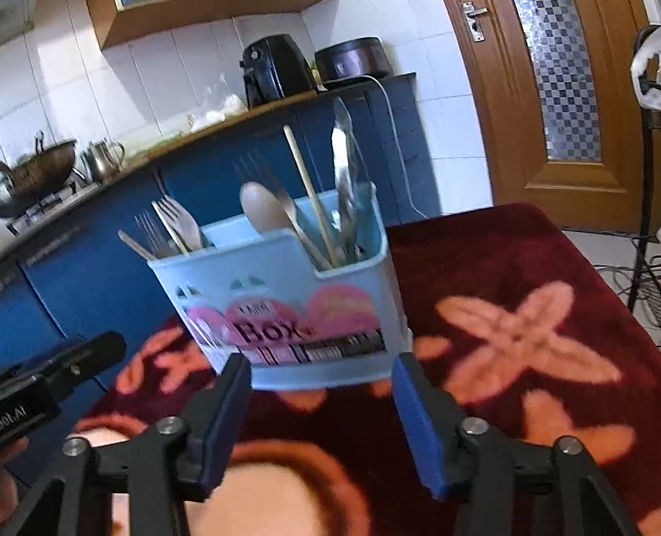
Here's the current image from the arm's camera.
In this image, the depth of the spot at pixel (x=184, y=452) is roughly 6.9 cm.
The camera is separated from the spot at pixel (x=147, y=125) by 107.4 cm.
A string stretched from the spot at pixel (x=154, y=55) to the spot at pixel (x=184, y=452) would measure 146.1 cm.
